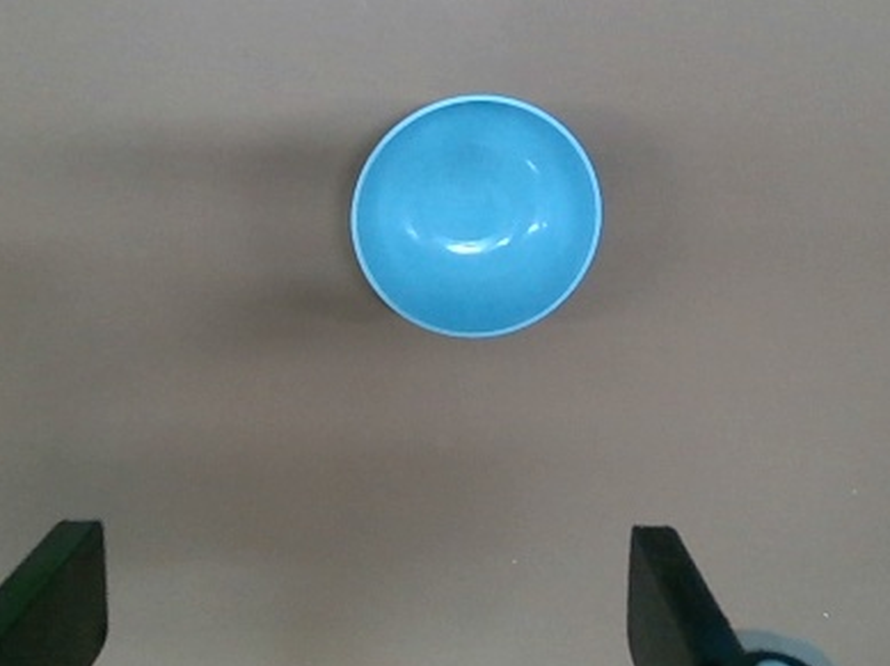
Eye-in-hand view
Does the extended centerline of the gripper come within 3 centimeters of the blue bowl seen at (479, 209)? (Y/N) N
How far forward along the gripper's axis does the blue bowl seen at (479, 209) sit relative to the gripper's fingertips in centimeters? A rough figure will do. about 36 centimeters
